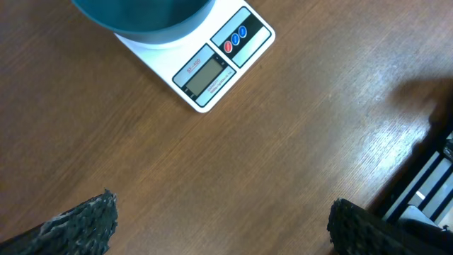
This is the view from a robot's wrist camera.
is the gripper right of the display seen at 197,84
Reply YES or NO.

YES

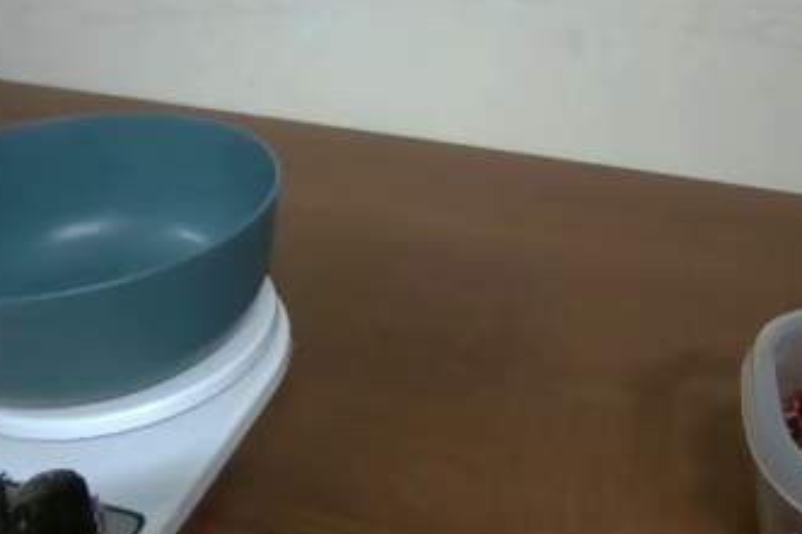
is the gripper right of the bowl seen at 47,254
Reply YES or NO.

YES

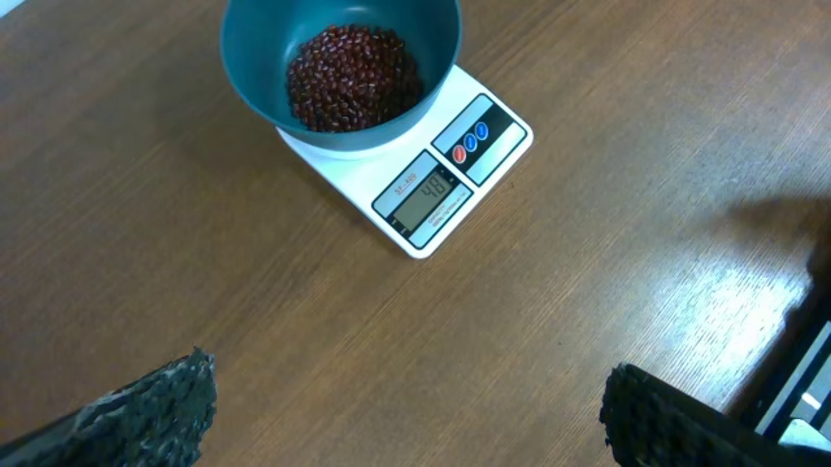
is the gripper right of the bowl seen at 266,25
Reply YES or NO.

YES

